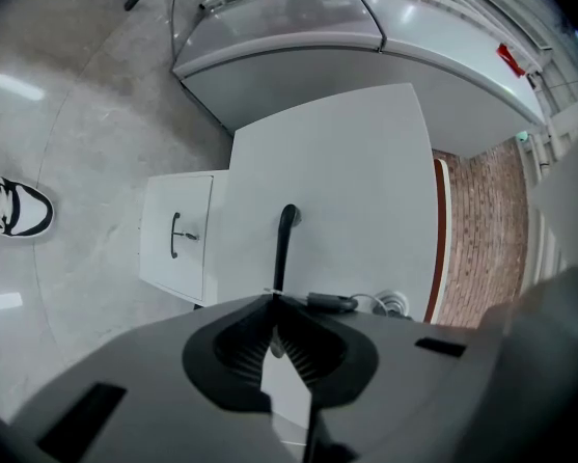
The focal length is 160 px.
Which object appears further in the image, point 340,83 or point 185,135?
point 185,135

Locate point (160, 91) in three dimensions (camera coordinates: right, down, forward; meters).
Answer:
(-0.430, -0.476, 0.305)

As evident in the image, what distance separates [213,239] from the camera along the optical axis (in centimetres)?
32.4

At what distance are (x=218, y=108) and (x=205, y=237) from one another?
61.5cm

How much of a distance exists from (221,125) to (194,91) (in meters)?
0.26

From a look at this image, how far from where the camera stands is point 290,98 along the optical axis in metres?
0.48

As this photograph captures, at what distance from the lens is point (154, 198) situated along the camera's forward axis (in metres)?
0.36

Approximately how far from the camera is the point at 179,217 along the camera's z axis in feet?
1.10

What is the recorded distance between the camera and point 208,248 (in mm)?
327

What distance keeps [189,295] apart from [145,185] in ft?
1.21

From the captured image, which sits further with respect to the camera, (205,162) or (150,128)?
(205,162)

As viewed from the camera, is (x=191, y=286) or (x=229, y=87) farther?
(x=229, y=87)

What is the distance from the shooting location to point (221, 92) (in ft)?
1.45

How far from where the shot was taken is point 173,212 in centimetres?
34.1

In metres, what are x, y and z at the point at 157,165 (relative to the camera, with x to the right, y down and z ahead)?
(-0.440, -0.218, 0.389)

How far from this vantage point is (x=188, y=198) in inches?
13.13

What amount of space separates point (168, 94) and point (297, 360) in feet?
2.49

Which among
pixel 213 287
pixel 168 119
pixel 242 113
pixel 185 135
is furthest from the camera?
pixel 242 113

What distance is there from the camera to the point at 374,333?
0.06m

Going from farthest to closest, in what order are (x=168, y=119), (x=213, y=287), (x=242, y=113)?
(x=242, y=113), (x=168, y=119), (x=213, y=287)

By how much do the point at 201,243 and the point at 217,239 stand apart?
0.04 metres

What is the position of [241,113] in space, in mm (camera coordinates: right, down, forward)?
(-211, -543, 582)

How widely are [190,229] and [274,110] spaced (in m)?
0.60
